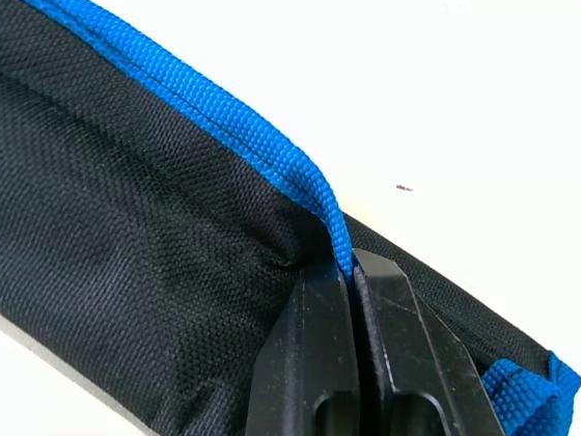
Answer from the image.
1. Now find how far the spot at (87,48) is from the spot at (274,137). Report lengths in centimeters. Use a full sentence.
The segment joining the spot at (274,137) and the spot at (87,48) has a length of 4.3 centimeters.
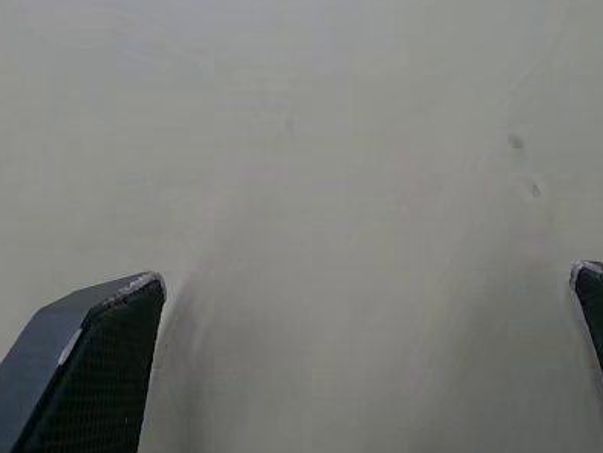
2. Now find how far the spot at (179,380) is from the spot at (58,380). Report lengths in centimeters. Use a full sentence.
The segment joining the spot at (58,380) and the spot at (179,380) has a length of 4.0 centimeters.
